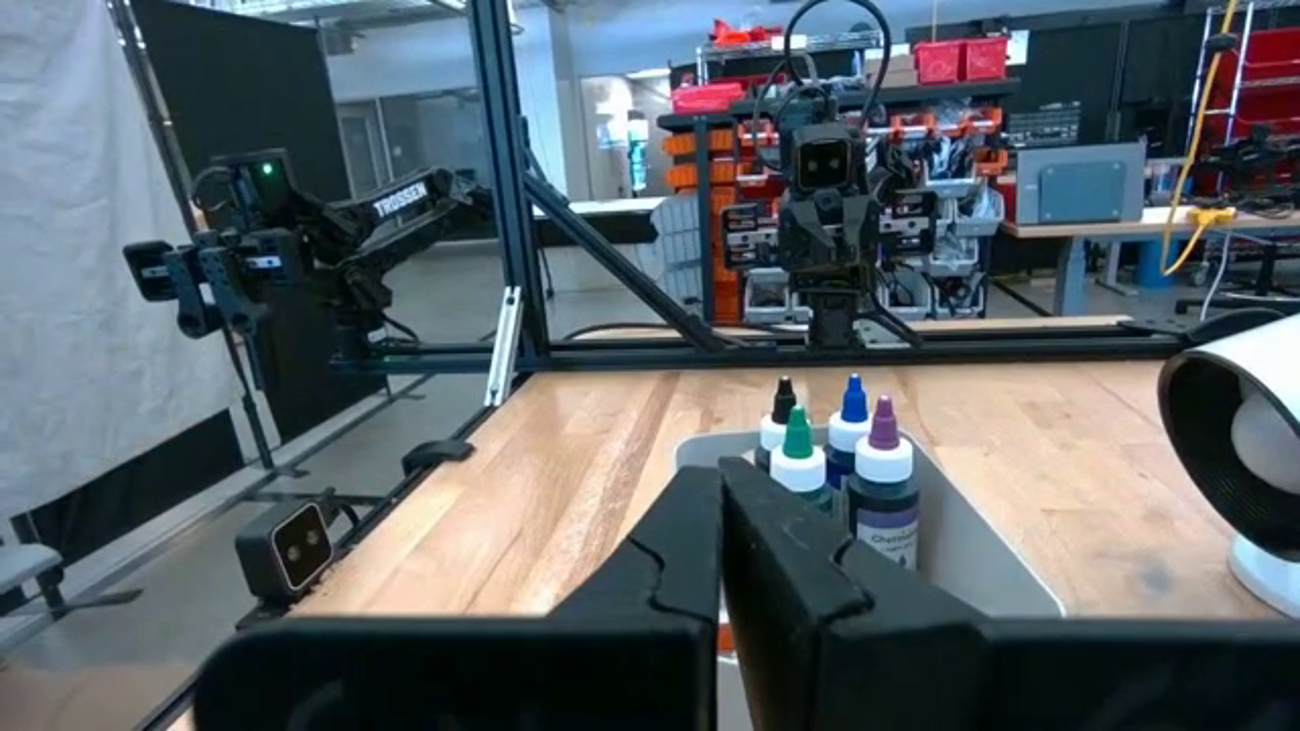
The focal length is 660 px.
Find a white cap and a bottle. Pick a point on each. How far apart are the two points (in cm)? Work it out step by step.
White cap: at (797, 470), depth ≈ 32.2 cm
Bottle: at (882, 494), depth ≈ 32.5 cm
Difference in the image plane ≈ 4.5 cm
Depth difference = 32.5 - 32.2 = 0.3 cm
Distance = sqrt(difference in the image plane^2 + depth difference^2) = sqrt(4.5^2 + 0.3^2) = 4.5 cm
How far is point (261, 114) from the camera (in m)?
2.475
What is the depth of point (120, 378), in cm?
196.8
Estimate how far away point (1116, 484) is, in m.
0.463
